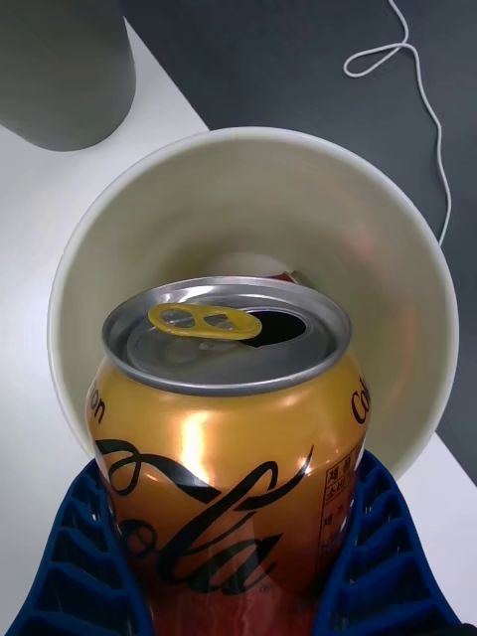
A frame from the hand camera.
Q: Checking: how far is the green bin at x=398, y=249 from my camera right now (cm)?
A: It's 21 centimeters away.
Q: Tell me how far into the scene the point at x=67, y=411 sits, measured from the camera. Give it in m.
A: That's 0.19 meters.
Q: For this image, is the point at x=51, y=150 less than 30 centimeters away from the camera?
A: no
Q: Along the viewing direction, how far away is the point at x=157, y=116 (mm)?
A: About 431 millimeters from the camera.
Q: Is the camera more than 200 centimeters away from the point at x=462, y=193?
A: no
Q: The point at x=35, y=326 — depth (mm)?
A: Estimated at 437 millimeters.
